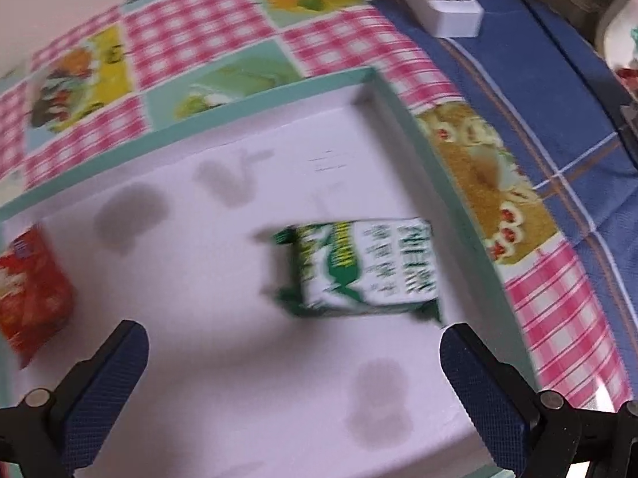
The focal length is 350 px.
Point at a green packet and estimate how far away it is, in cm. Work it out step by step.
Location: (360, 270)
Edge pixels: (355, 221), (358, 315)
Span in the image = √((358 - 355)² + (315 - 221)²) = 94 px
Real span ≈ 4.3 cm
Distance = focal length · real span / span in the image = 350 · 4.3 / 94 = 16.0 cm
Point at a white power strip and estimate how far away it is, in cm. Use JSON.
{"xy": [452, 20], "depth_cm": 23.4}
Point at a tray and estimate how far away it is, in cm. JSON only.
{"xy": [194, 121], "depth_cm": 19.8}
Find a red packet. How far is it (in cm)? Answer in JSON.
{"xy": [34, 293], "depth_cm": 14.4}
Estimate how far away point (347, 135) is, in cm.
21.4
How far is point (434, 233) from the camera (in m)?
0.181
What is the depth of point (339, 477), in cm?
13.9
